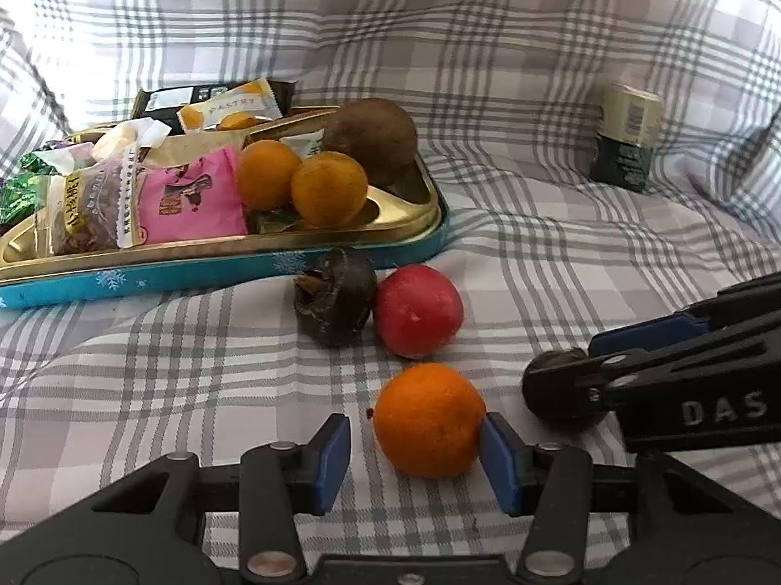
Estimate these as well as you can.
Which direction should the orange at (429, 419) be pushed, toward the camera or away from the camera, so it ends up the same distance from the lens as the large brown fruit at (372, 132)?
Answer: away from the camera
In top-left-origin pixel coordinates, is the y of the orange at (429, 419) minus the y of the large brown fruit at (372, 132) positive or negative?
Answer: positive
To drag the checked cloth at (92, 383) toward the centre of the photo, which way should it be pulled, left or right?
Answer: right
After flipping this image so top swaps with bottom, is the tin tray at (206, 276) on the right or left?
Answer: left
